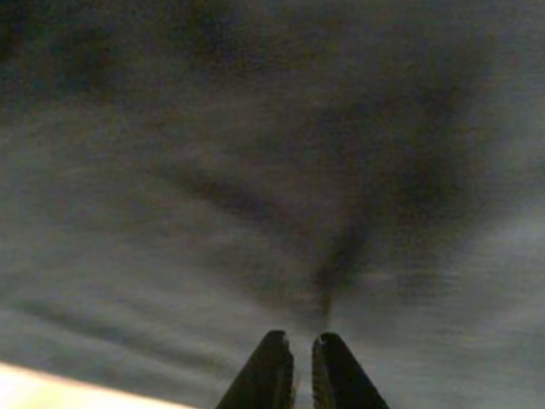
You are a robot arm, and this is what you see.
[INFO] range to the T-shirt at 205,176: 10.1 cm.
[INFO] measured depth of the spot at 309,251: 10.1 cm.
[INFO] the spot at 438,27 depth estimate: 6.6 cm.
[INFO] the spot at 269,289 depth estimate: 11.2 cm.
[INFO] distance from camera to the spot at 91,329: 15.8 cm.
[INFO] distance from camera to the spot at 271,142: 8.9 cm.
